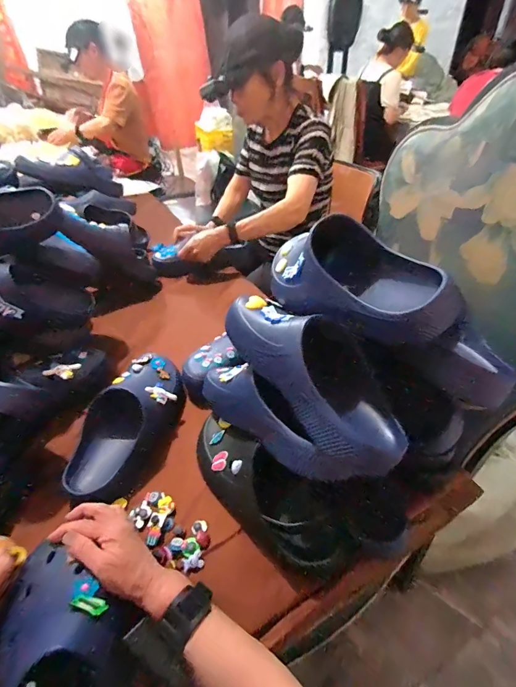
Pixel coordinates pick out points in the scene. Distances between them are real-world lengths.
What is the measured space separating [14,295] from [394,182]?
2.176 ft

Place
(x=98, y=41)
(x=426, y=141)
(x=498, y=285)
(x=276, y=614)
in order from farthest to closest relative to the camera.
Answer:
(x=98, y=41) > (x=426, y=141) > (x=498, y=285) > (x=276, y=614)

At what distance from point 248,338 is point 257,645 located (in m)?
0.327

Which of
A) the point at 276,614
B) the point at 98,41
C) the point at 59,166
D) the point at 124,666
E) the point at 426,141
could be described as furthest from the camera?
the point at 98,41

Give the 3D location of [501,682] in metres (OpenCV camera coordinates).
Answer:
(0.525, 0.733, 0.773)

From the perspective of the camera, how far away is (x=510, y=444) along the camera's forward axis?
113.9cm

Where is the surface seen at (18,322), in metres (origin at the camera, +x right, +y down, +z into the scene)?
(-0.396, -0.034, 0.592)

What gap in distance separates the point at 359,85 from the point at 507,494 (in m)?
2.250

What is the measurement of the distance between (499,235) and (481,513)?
2.540 feet

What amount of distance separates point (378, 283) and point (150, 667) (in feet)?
1.515

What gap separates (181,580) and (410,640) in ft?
2.516

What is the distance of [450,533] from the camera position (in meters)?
0.924

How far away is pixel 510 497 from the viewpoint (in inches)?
35.02

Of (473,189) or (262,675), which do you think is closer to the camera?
(262,675)

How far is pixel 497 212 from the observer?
448 mm

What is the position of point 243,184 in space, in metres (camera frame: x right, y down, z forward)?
(-0.049, -0.537, 1.212)

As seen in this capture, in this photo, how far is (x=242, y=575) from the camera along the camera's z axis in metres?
0.448

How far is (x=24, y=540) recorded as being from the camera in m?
0.496

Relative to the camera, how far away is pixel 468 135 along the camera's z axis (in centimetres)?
47.0

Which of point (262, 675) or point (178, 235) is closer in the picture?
point (262, 675)

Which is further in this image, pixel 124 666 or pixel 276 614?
pixel 276 614

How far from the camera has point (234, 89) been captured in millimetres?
985

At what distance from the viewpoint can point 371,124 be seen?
227.2 centimetres
